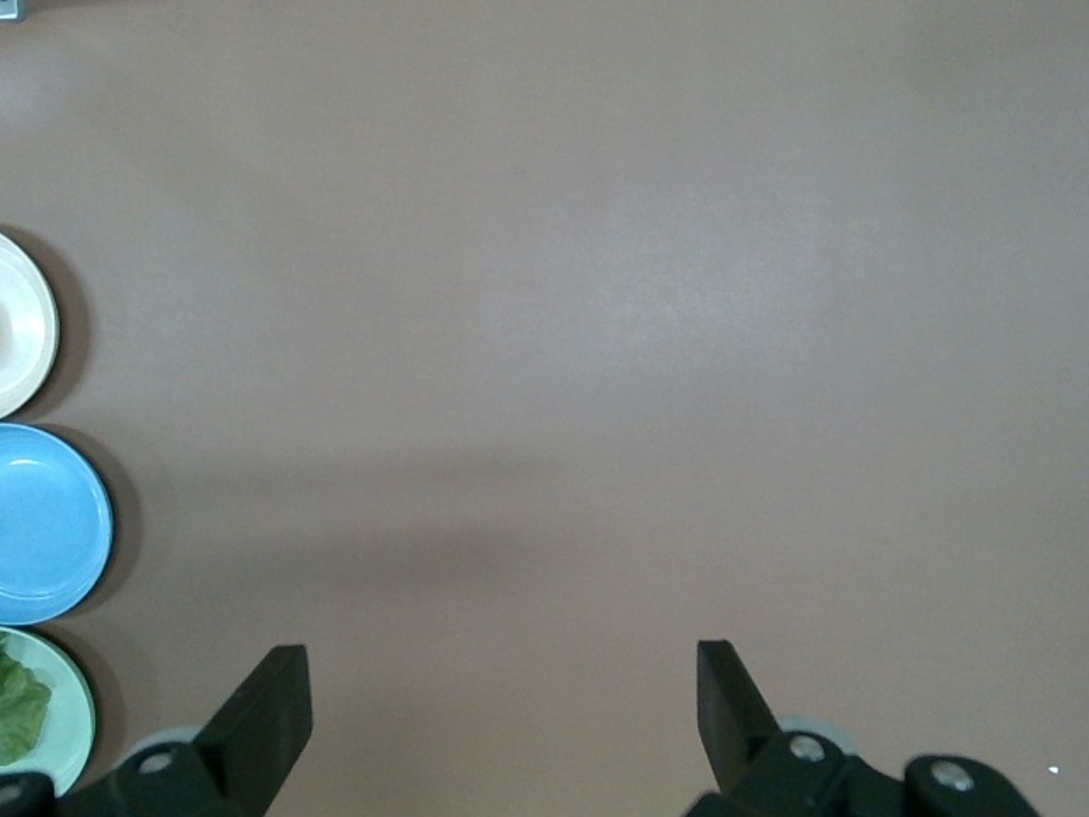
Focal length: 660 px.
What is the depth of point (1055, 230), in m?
0.605
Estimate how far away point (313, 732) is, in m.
0.661
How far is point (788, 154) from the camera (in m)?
0.608
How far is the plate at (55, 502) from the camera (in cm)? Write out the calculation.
Physical span: about 17.8 cm
Opposite edges: (56, 436), (56, 617)
Apparent span = 617 - 436 = 181 px
Depth = focal length * physical span / apparent span = 660 * 17.8 / 181 = 64.9 cm
